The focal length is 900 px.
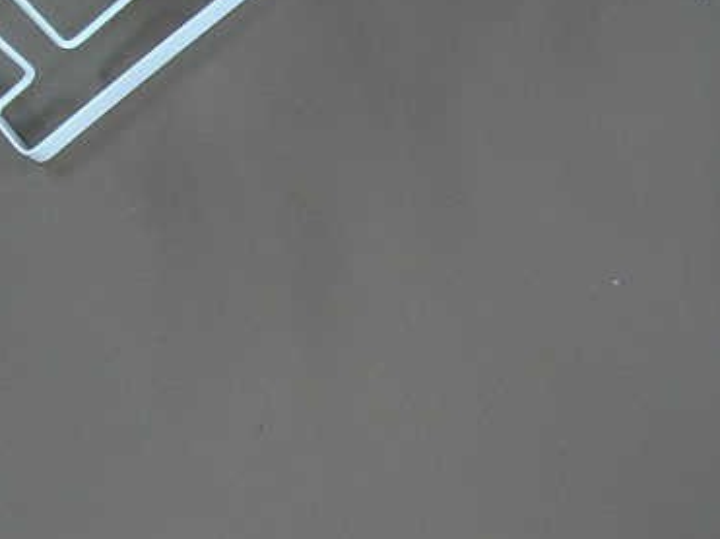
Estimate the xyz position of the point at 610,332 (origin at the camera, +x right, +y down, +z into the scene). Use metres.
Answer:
(0.106, 0.026, 0.376)

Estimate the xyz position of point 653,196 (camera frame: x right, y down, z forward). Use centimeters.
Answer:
(12.5, -3.1, 38.2)

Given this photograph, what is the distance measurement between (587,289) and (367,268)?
94 mm

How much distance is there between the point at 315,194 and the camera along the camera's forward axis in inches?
15.46

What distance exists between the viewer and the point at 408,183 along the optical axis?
39.0 centimetres

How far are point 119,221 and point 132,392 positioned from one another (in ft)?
0.239

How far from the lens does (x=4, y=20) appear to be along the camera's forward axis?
1.351 ft

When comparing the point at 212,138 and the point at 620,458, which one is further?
the point at 212,138

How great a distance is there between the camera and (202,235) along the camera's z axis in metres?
0.394

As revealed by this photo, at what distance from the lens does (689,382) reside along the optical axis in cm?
37.1

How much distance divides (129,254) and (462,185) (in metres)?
0.145

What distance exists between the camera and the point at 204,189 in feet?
1.300

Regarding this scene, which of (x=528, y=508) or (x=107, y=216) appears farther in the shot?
(x=107, y=216)

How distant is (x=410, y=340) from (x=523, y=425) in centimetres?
6.0

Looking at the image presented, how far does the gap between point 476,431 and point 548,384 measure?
0.036 meters

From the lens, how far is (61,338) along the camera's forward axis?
1.287 feet

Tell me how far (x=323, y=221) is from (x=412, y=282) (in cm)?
4.6

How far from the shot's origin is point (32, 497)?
38.5cm

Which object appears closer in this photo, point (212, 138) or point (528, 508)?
point (528, 508)

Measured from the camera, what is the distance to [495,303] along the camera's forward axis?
1.250ft

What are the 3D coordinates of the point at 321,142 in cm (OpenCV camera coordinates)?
(-1.6, -5.4, 39.5)
